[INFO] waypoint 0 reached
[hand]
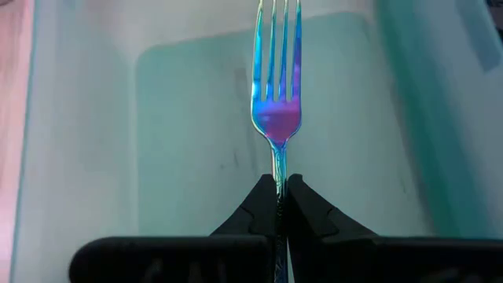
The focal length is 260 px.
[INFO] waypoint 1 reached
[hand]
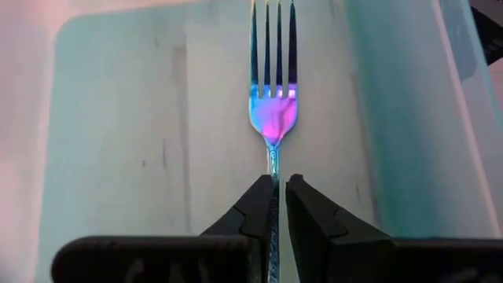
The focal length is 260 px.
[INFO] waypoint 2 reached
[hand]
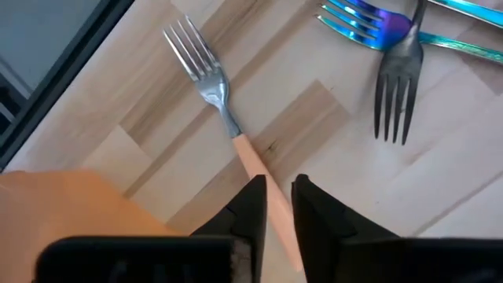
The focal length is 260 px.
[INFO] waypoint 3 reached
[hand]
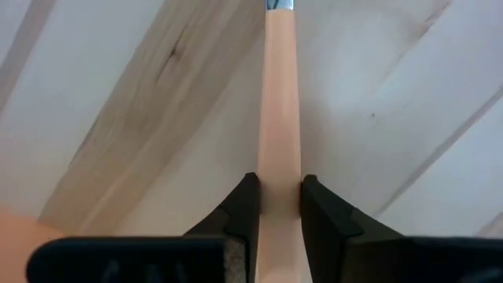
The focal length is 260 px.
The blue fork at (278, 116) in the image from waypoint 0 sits 11.8 centimetres from the camera.
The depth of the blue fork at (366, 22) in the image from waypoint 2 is 16.7 centimetres.
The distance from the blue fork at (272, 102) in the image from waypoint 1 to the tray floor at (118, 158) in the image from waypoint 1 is 8.4 centimetres.
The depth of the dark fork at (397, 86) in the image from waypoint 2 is 17.0 centimetres.
